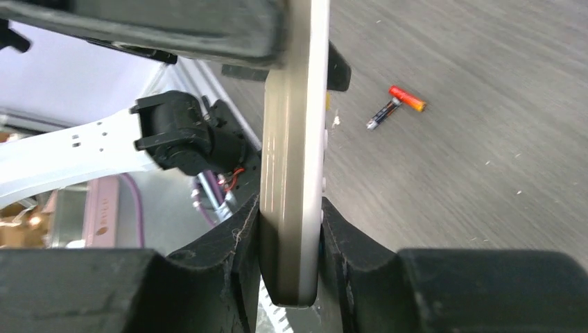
How far is the surface at (193,27) from where the picture was taken?
Approximately 7.8 cm.

i need the depth for the surface at (551,227)
It's roughly 23.9 cm from the lens.

quick q: the surface at (332,238) under 20 cm from the cam? Answer yes or no.
yes

In three-dimensional space, how far apart are the surface at (551,227) and the surface at (446,112)?
13.1 cm

how far away is the surface at (332,238) from the surface at (437,108)
Estimated: 26.4 cm.

From this vantage point, how far off is the surface at (496,197)?
About 26.4 cm from the camera.

how far the surface at (193,27) from the surface at (496,54)
Looks like 30.4 cm.

